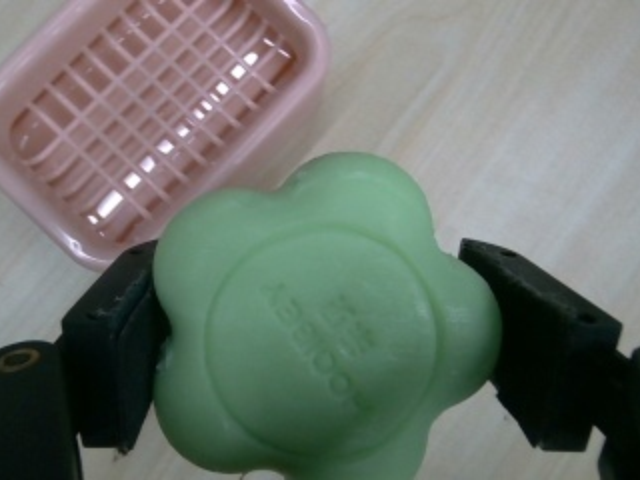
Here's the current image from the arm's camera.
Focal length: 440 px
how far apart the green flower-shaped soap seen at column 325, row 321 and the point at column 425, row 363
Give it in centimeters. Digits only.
1.8
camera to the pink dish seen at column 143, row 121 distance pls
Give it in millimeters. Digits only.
166
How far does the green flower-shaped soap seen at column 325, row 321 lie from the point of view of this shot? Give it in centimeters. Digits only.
7.1
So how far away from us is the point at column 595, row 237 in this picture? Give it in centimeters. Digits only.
20.2
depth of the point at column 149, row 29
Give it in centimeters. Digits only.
16.5
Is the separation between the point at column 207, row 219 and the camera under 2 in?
No.
